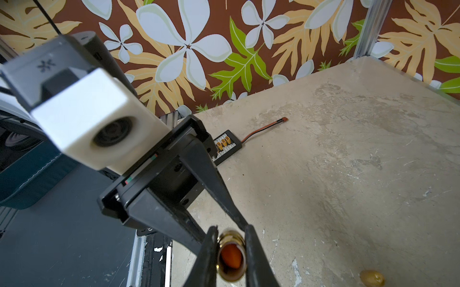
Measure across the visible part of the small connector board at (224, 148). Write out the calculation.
Actual size ≈ 6.5 cm
Edges: (217, 137), (230, 156)
Apparent size = √((230 − 217)² + (156 − 137)²) = 23 px
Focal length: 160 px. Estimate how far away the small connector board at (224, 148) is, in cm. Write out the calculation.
Depth = focal length × actual size ÷ apparent size = 160 × 6.5 ÷ 23 = 45.2 cm
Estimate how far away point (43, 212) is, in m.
0.46
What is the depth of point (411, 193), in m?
0.29
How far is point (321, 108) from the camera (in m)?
0.47
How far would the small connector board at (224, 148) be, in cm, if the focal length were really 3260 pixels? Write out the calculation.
Depth = focal length × actual size ÷ apparent size = 3260 × 6.5 ÷ 23 = 921.3 cm
